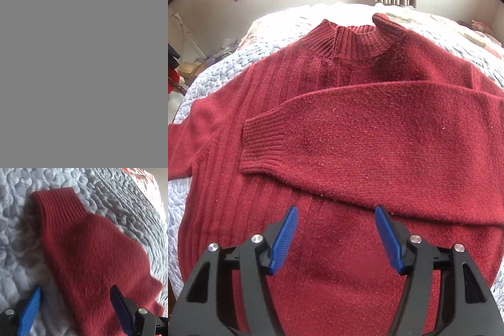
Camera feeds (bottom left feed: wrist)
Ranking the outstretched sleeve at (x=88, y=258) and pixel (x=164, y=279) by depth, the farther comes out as pixel (x=164, y=279).
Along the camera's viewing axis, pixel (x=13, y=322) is 6.2 centimetres out.
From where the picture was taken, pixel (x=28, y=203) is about 16.2 centimetres away.
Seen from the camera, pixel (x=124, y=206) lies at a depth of 24.0 centimetres.
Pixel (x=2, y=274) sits 11.7 centimetres from the camera.
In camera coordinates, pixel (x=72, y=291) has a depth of 12.1 centimetres.
